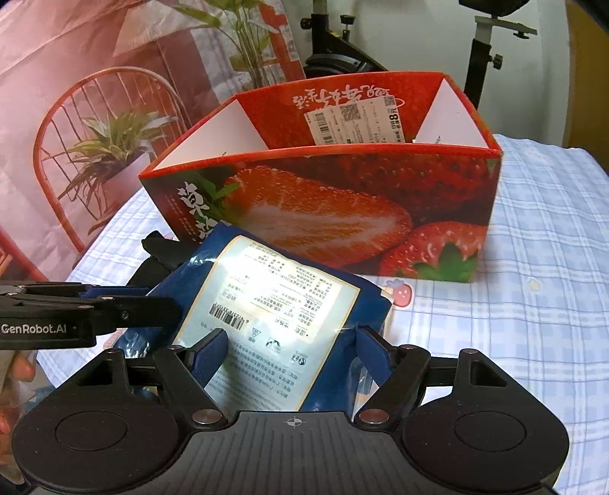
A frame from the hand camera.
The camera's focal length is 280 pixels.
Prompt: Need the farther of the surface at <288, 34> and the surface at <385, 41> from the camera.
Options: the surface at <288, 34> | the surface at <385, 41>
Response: the surface at <385, 41>

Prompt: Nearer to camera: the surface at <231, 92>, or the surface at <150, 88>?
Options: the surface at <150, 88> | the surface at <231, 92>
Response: the surface at <150, 88>

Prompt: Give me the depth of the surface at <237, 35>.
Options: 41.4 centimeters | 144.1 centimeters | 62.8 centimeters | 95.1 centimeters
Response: 62.8 centimeters

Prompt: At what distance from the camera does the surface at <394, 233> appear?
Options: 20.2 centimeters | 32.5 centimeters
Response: 20.2 centimeters

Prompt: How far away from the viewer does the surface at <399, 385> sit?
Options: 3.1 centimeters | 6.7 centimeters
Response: 6.7 centimeters

